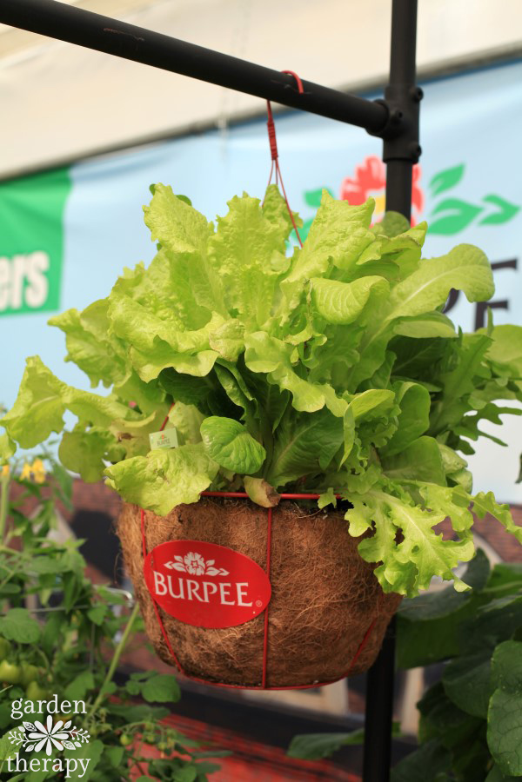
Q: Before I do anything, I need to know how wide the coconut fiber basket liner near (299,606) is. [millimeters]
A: 282 millimeters
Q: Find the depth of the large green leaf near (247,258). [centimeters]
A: 125.2 centimeters
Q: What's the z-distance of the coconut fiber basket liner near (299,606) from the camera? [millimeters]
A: 1211 millimeters
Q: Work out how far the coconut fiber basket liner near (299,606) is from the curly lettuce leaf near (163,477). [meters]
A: 0.196 meters
